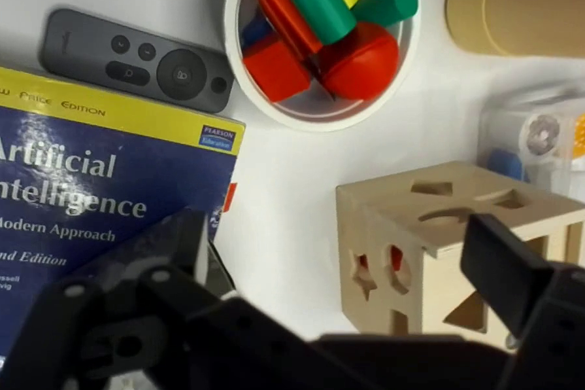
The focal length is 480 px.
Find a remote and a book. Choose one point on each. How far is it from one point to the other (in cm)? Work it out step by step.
Remote: at (101, 53), depth ~ 34.9 cm
Book: at (84, 159), depth ~ 33.0 cm
Gap across the image ~ 7.8 cm
Depth gap = 34.9 - 33.0 = 1.9 cm
Total distance = sqrt(gap across the image**2 + depth gap**2) = sqrt(7.8**2 + 1.9**2) = 8.0 cm
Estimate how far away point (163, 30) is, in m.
0.365
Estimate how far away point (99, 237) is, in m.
0.349
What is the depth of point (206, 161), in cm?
35.7
